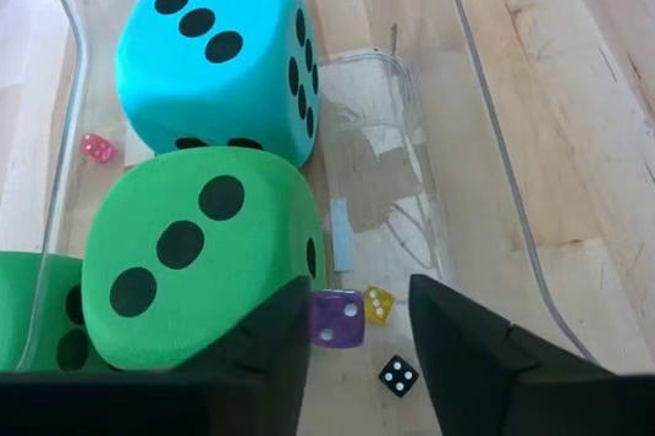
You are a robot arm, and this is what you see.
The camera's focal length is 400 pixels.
To aim at the green die at 205,238, where should the TCP go, across and up or down? A rough figure will do.
Answer: 0.05 metres left / 0.00 metres up.
From the wrist camera view, how far is the teal die at 219,67 from the fingertips? A rough figure will do.
Answer: 0.11 metres.
Estimate how much forward motion is left before the fingertips come level with the green die at 205,238. A rough figure will do.
Answer: 0.03 metres.
